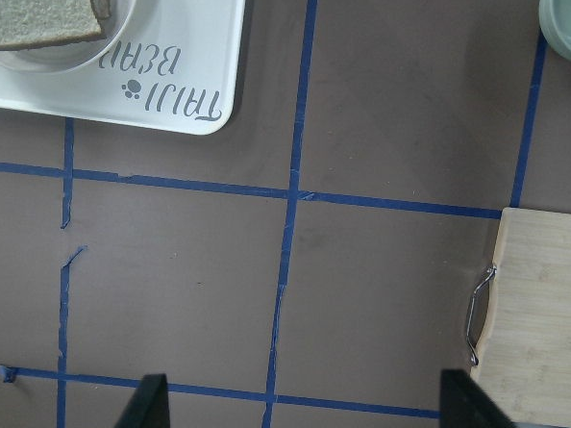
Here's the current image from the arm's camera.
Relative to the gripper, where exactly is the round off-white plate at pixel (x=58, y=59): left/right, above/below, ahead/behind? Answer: 233 mm left; 191 mm up; 329 mm forward
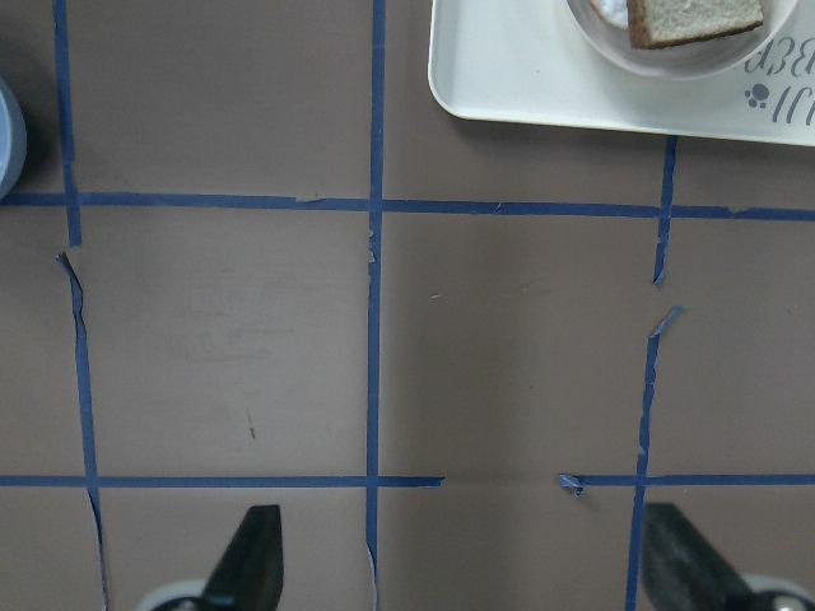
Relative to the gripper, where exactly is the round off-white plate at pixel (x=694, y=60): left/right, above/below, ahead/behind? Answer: 208 mm right; 217 mm up; 332 mm forward
